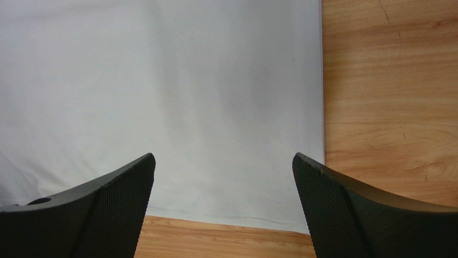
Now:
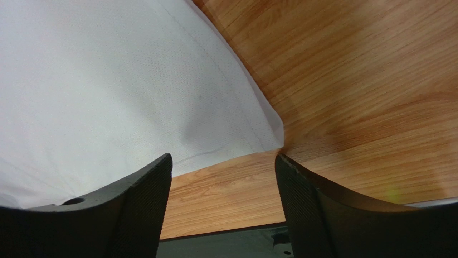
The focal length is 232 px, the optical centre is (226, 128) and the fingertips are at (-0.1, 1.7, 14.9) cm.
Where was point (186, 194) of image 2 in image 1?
[222, 236]
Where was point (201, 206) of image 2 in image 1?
[225, 248]
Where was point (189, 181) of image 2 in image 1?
[233, 229]
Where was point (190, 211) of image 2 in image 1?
[214, 249]
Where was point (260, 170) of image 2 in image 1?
[293, 241]
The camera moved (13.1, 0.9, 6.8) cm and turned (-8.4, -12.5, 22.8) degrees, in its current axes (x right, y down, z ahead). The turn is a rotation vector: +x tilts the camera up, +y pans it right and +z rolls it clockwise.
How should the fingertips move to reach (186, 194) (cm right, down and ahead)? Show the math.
Match in image 1: (222, 236)
Lens distortion: small
Without the rotation = (222, 236) rotated by (8.4, 12.5, -22.8) degrees = (306, 184)
Shift in x = 306 - 186 = 120 px
Pixels from centre = 306 - 226 = 80 px
Depth = (focal length * move right - pixels from centre * move ahead) / shift = (232 * 13.1 - 80 * 6.8) / 120 = (3039.2 - 544) / 120 = 2495.2 / 120 = 20.8 cm
Right of the camera = (x - centre x) * depth / focal length = (186 - 226) * 20.8 / 232 = -3.6 cm
Down from the camera = (y - centre y) * depth / focal length = (194 - 128) * 20.8 / 232 = 5.9 cm
From the fingertips = (right, down, depth) - fingertips = (-3.6, 5.9, 20.8) - (-0.1, 1.7, 14.9) = (-3.5, 4.2, 5.9) cm
If I closed now, would that point be between the fingertips? no
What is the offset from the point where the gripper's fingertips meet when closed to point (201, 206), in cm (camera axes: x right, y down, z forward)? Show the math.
Match in image 1: (225, 248)
Lens distortion: small
Without the rotation = (225, 248) rotated by (8.4, 12.5, -22.8) degrees = (313, 194)
Shift in x = 313 - 201 = 112 px
Pixels from centre = 313 - 226 = 87 px
Depth = (focal length * move right - pixels from centre * move ahead) / shift = (232 * 13.1 - 87 * 6.8) / 112 = (3039.2 - 591.6) / 112 = 2447.6 / 112 = 21.9 cm
Right of the camera = (x - centre x) * depth / focal length = (201 - 226) * 21.9 / 232 = -2.4 cm
Down from the camera = (y - centre y) * depth / focal length = (206 - 128) * 21.9 / 232 = 7.4 cm
From the fingertips = (right, down, depth) - fingertips = (-2.4, 7.4, 21.9) - (-0.1, 1.7, 14.9) = (-2.3, 5.7, 7.0) cm
If I closed now, would that point be between the fingertips? no
